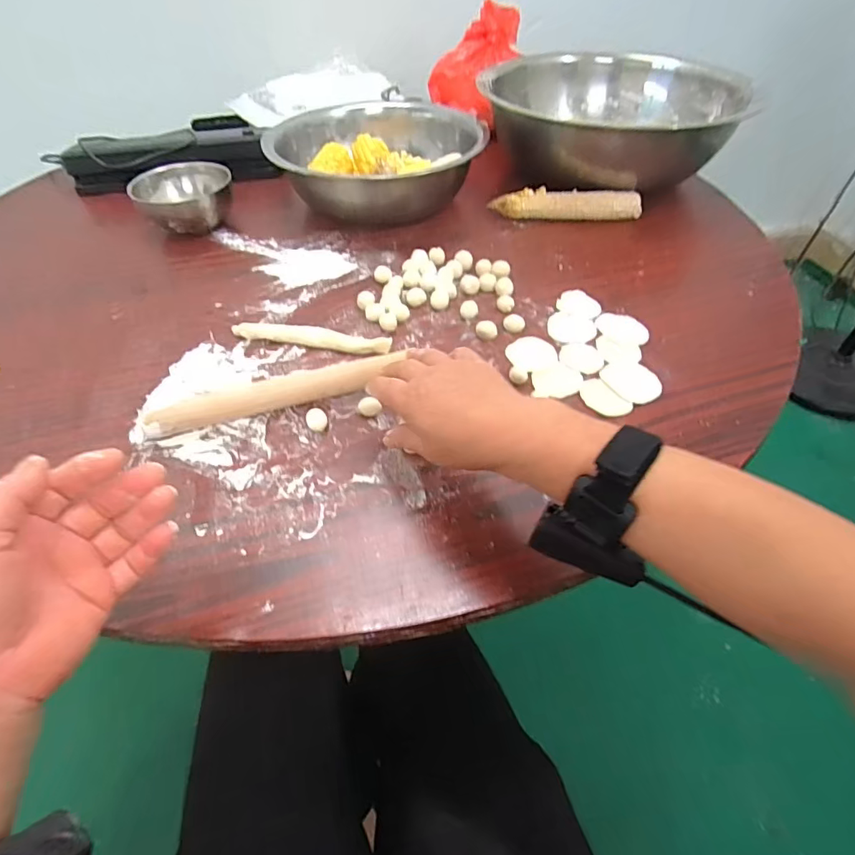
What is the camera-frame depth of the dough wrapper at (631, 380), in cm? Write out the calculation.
Edges: (607, 363), (655, 400)
Real span across the line of sight ~ 6.0 cm
Apparent span = sqrt((655 - 607)**2 + (400 - 363)**2) = 61 px
Focal length ~ 480 px
Depth = focal length * real span / apparent span = 480 * 6.0 / 61 = 47.2 cm
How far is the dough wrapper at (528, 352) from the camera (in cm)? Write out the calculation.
Edges: (504, 353), (557, 353)
Real span across the line of sight ~ 5.5 cm
Apparent span = 557 - 504 = 53 px
Depth = focal length * real span / apparent span = 480 * 5.5 / 53 = 49.8 cm
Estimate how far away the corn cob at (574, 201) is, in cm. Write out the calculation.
Edges: (489, 202), (642, 206)
Real span across the line of sight ~ 22.4 cm
Apparent span = sqrt((642 - 489)**2 + (206 - 202)**2) = 153 px
Depth = focal length * real span / apparent span = 480 * 22.4 / 153 = 70.3 cm
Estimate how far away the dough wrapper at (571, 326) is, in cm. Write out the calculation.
Edges: (547, 328), (596, 328)
Real span across the line of sight ~ 5.5 cm
Apparent span = 596 - 547 = 49 px
Depth = focal length * real span / apparent span = 480 * 5.5 / 49 = 53.9 cm
